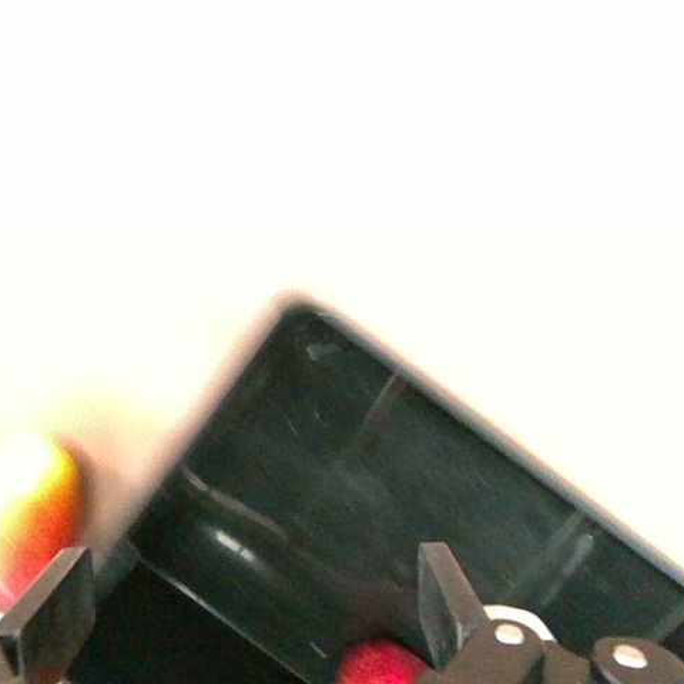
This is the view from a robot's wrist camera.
Input: Relative to my fingertips, how far to the side is the box @ 403,429?
Output: right by 78 mm
Input: Relative to my fingertips, how far to the side is the apple @ 381,664?
Output: right by 66 mm
Input: Relative to my fingertips, how far to the side is the oblong red-yellow mango @ 27,512?
Output: left by 151 mm
